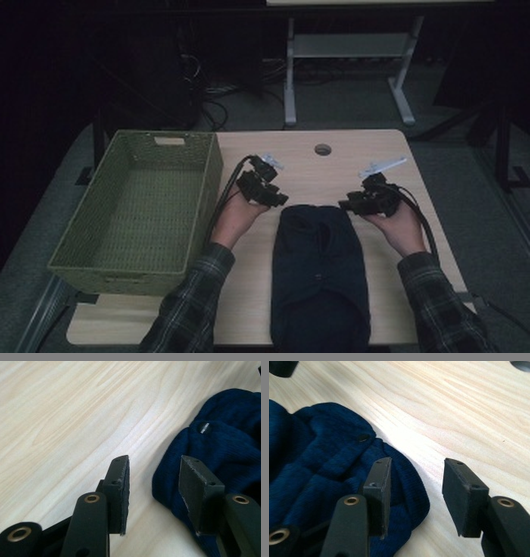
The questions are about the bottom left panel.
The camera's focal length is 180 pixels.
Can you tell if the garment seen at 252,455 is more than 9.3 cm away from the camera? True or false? true
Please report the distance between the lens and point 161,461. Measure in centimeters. 16.8 cm.
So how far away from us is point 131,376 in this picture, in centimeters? That's 22.6 cm.
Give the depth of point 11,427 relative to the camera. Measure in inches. It's about 7.9 in away.
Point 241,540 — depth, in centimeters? That's 5.2 cm.
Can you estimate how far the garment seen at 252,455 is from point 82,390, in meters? ~0.195 m
